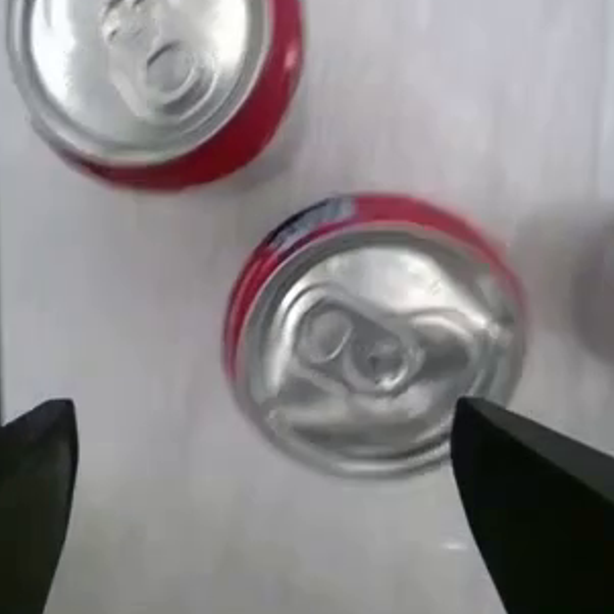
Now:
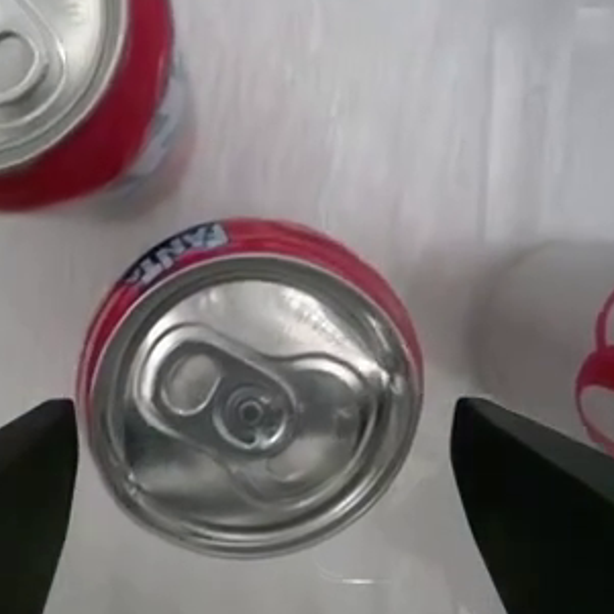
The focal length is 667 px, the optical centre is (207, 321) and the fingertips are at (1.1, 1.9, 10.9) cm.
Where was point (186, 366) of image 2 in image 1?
[320, 320]
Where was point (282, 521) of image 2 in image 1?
[403, 451]
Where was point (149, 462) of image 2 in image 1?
[289, 400]
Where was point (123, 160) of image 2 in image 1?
[259, 146]
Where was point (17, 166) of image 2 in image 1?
[176, 156]
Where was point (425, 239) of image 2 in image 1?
[530, 204]
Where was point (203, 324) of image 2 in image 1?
[334, 285]
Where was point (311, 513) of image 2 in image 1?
[428, 444]
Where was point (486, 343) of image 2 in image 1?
[593, 300]
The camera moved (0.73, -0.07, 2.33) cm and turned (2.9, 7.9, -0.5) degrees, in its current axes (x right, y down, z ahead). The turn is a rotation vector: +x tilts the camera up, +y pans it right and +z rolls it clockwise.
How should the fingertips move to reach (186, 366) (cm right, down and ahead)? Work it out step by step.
Match in image 1: (320, 320)
Lens distortion: small
Corrected for the turn = (320, 320) rotated by (-2.9, -7.9, 0.5) degrees = (227, 354)
Parallax in x = 227 - 186 = 41 px
Pixels from centre = 227 - 207 = 20 px
Depth = (focal length · move right - pixels from centre · move ahead) / parallax = (667 · 0.73 - 20 · 2.33) / 41 = (486.91 - 46.6) / 41 = 440.31 / 41 = 10.7 cm
Right of the camera = (x - centre x) · depth / focal length = (186 - 207) · 10.7 / 667 = -0.3 cm
Down from the camera = (y - centre y) · depth / focal length = (366 - 321) · 10.7 / 667 = 0.7 cm
Offset = (right, down, depth) - fingertips = (-0.3, 0.7, 10.7) - (1.1, 1.9, 10.9) = (-1.4, -1.2, -0.2) cm
Is that point where the fingertips would close? maybe
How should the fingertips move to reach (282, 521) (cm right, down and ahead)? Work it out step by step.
Match in image 1: (403, 451)
Lens distortion: small
Corrected for the turn = (403, 451) rotated by (-2.9, -7.9, 0.5) degrees = (307, 483)
Parallax in y = 483 - 521 = -38 px
Pixels from centre = 483 - 321 = 162 px
Depth = (focal length · move down - pixels from centre · move ahead) / parallax = (667 · (-0.07) - 162 · 2.33) / (-38) = (-46.69 - 377.46) / (-38) = -424.15 / (-38) = 11.2 cm
Right of the camera = (x - centre x) · depth / focal length = (282 - 207) · 11.2 / 667 = 1.3 cm
Down from the camera = (y - centre y) · depth / focal length = (521 - 321) · 11.2 / 667 = 3.4 cm
Offset = (right, down, depth) - fingertips = (1.3, 3.4, 11.2) - (1.1, 1.9, 10.9) = (0.2, 1.5, 0.3) cm
Is that point where the fingertips would close? maybe
